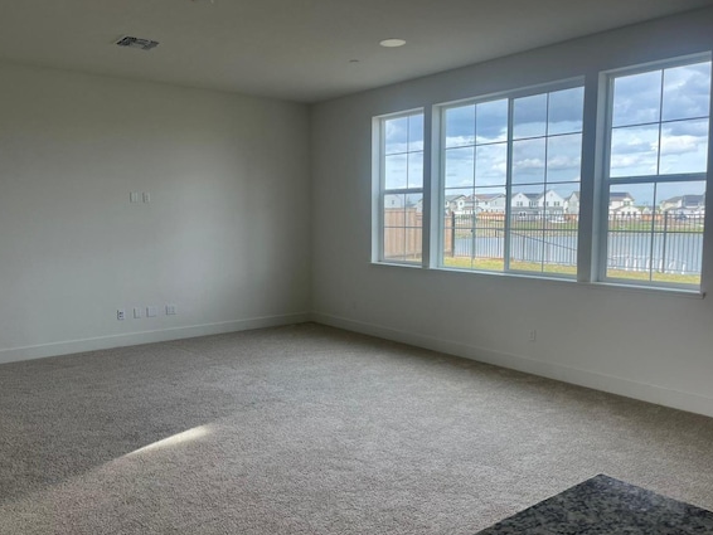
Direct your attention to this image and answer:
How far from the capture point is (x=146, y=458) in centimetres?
335

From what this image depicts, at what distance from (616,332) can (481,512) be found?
2.37 meters

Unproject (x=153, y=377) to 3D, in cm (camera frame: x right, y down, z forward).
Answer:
(-173, 93, 499)

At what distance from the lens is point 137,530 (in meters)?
2.58

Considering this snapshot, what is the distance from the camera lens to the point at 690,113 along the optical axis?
165 inches

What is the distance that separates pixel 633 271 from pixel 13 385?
16.2 feet

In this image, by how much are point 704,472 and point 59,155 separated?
18.8 ft

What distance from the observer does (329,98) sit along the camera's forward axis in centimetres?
706

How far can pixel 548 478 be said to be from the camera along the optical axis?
313cm

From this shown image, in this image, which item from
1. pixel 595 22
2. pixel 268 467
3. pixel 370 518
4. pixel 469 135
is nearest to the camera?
pixel 370 518

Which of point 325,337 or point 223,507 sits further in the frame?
point 325,337

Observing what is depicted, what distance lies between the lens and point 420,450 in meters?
3.49

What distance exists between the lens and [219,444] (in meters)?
3.55

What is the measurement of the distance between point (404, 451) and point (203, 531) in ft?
4.30

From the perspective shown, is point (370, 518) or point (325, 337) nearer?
point (370, 518)

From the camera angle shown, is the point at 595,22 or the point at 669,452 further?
the point at 595,22

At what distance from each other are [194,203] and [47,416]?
309cm

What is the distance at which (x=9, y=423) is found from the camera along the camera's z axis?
3.87m

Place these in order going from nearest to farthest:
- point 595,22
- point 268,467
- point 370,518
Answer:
point 370,518 < point 268,467 < point 595,22

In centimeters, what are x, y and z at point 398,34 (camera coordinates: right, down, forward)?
(32, -177, 450)

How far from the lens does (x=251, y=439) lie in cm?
362

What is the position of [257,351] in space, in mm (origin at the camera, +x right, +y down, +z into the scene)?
(-991, 845, 5913)

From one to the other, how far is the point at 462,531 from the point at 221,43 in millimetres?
3930
